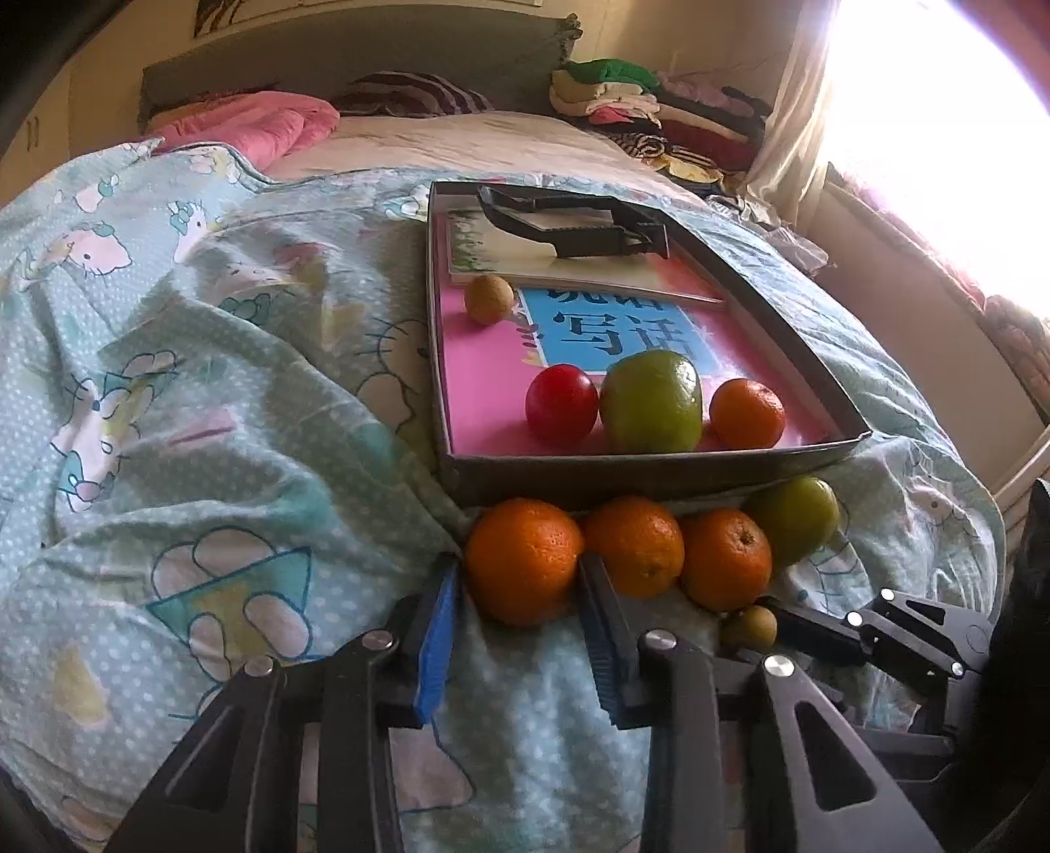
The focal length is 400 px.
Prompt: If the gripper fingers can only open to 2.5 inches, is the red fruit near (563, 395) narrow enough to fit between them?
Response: Yes.

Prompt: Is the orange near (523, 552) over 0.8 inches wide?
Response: Yes.

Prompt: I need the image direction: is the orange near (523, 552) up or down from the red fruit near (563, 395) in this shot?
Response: Down.

